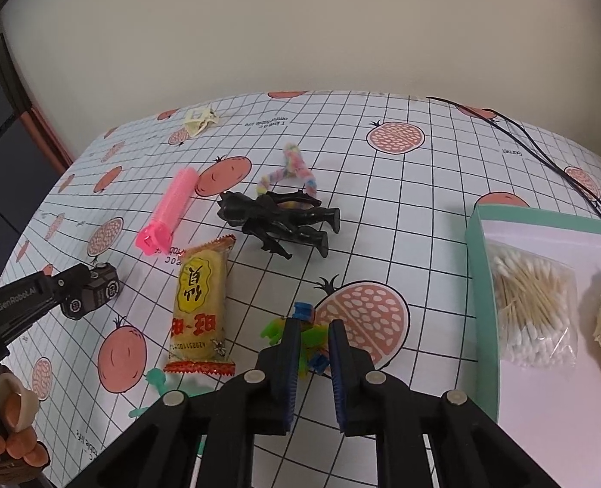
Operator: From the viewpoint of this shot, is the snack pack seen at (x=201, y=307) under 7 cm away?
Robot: no
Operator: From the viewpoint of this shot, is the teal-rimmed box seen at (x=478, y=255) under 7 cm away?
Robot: no
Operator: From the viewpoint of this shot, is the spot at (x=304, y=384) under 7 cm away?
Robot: no
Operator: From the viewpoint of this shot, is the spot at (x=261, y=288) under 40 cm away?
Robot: yes
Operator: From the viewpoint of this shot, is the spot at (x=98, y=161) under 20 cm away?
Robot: no
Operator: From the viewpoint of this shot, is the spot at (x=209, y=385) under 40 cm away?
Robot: yes
